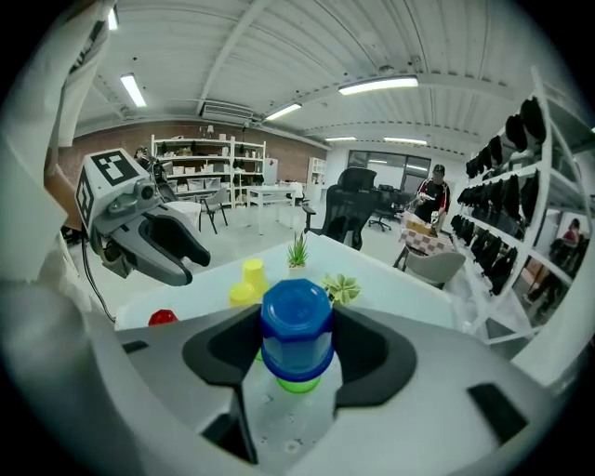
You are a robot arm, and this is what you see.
I'd like to know which is nearer the camera: the upside-down blue cup near (296, 324) or point (351, 210).
the upside-down blue cup near (296, 324)
Let me know how far beyond point (181, 209) point (247, 117) sits along the viewing direction. I need it in mm.
1878 millimeters
Compute the depth of point (217, 306) in camera coordinates. I need it in mm.
273 millimeters
Could you work out the distance between point (348, 225) and point (351, 210), in mm?
144 millimeters
